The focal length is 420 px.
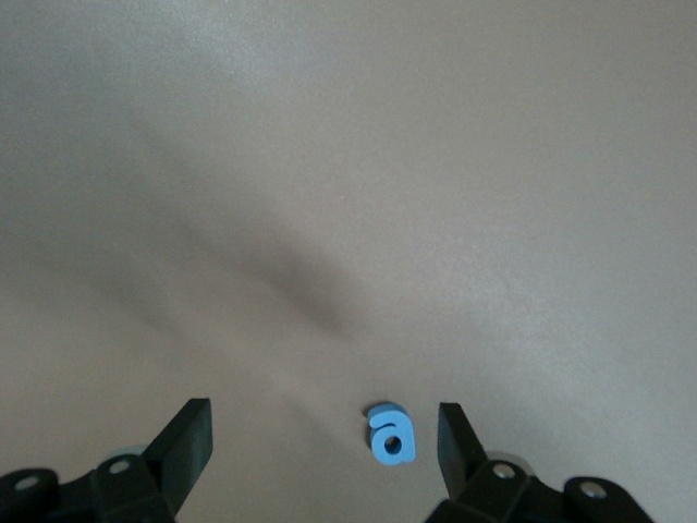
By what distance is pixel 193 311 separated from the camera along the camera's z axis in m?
0.217

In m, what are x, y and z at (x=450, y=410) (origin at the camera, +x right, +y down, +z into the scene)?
(0.033, 0.048, 0.142)

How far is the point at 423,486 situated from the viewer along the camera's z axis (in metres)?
0.245

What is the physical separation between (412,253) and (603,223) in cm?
10.4

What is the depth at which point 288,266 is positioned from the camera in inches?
8.52

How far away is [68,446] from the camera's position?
0.742 ft

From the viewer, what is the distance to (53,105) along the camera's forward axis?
0.195 meters

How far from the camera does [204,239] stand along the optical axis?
0.211 meters

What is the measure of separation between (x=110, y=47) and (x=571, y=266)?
25.3cm

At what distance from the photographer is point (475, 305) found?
227 mm

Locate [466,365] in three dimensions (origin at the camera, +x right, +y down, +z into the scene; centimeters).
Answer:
(6.3, 5.5, 23.3)

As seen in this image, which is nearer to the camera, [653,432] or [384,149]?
[384,149]

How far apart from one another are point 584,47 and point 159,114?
0.210 meters

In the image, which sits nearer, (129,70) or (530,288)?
(129,70)

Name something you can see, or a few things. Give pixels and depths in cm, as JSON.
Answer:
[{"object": "small blue lowercase letter", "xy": [390, 436], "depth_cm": 22.9}]

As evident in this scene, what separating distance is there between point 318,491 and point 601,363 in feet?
0.582

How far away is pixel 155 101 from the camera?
198 mm

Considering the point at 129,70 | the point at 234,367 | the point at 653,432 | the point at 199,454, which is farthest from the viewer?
the point at 653,432
